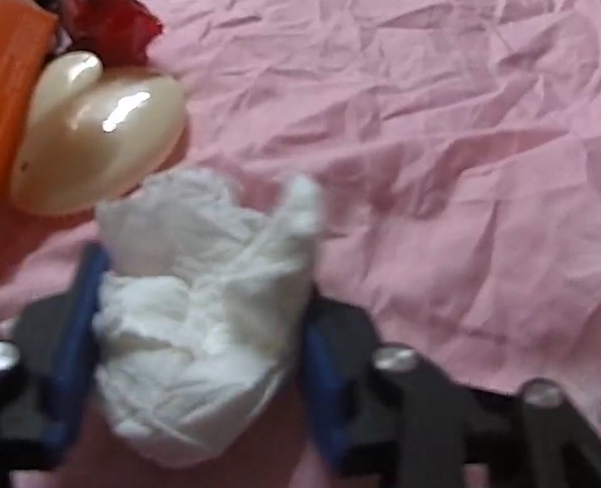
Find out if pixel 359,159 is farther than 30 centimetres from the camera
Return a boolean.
False
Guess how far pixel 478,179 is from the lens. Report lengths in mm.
Around 146 millimetres
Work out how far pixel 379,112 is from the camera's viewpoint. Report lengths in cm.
Around 17.2 centimetres
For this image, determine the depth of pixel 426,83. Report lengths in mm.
Around 187 millimetres
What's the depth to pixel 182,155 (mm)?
Around 160 millimetres
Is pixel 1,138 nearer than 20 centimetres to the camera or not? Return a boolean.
True
